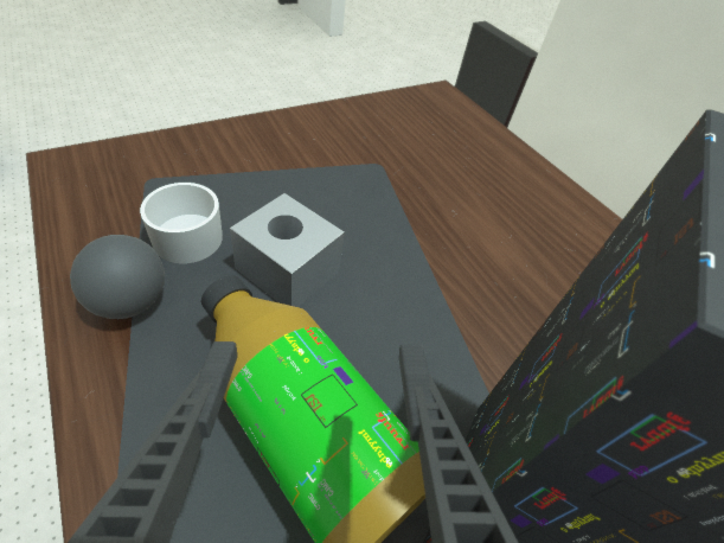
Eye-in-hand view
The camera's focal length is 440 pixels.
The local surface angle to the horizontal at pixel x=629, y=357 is 90 degrees.
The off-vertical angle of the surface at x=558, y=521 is 0 degrees.
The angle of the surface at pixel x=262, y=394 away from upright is 51 degrees.
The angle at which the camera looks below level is 49 degrees.
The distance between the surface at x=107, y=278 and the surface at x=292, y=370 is 13.6 centimeters.
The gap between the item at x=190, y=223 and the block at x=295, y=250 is 2.4 centimeters.
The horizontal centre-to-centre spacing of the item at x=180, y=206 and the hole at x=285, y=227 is 8.6 centimeters.
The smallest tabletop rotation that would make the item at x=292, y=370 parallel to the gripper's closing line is 51 degrees.
